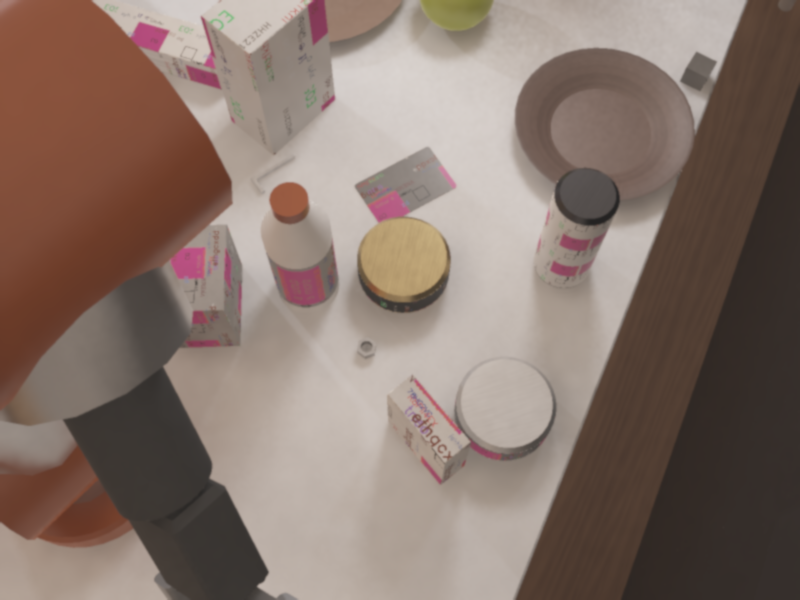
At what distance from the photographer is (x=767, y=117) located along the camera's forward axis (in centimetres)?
178.5

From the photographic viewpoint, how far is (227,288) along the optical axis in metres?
0.776

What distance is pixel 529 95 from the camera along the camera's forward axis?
3.008ft

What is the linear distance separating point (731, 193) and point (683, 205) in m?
0.096

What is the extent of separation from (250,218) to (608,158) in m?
0.353

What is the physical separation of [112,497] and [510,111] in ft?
2.159

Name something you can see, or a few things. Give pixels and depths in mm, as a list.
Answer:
- box (427, 429): 719 mm

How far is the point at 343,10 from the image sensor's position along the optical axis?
97.4 centimetres

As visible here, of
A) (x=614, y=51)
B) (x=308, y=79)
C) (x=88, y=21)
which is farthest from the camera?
(x=614, y=51)

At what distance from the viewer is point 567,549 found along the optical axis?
147.3 centimetres

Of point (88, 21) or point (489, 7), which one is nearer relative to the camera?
point (88, 21)

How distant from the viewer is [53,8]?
0.291 meters

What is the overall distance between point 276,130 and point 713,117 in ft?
3.848

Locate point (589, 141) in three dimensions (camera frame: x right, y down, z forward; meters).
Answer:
(0.187, -0.156, 0.912)

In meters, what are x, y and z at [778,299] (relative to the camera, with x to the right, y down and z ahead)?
(0.504, -0.001, 1.231)

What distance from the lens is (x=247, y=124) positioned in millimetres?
897

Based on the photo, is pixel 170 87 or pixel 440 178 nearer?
pixel 170 87

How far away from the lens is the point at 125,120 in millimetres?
291
